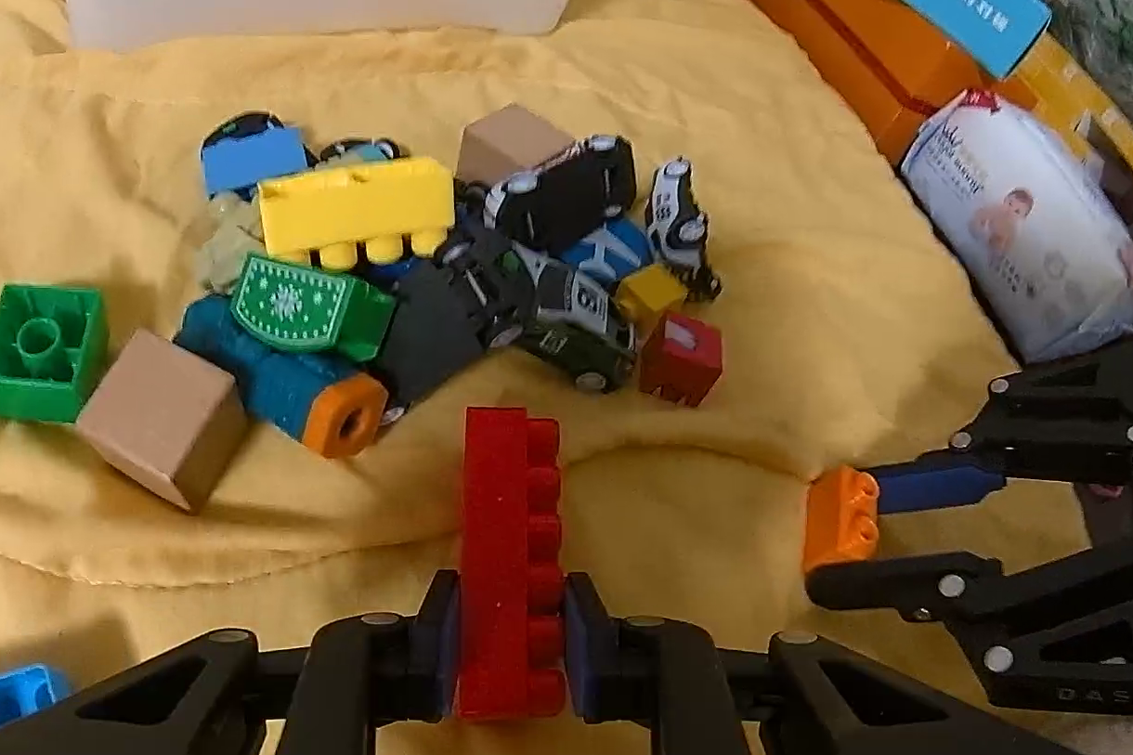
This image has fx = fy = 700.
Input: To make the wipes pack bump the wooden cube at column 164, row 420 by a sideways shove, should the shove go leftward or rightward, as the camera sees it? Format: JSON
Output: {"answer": "leftward"}
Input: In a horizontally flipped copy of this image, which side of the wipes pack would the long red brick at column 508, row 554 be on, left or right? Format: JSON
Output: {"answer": "right"}
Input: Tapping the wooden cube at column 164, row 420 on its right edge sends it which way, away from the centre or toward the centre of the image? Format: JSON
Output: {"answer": "away from the centre"}
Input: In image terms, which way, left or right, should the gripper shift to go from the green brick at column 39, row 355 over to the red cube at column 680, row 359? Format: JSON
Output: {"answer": "right"}
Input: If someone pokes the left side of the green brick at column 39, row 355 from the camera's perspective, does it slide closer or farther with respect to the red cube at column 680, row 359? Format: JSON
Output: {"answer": "closer"}
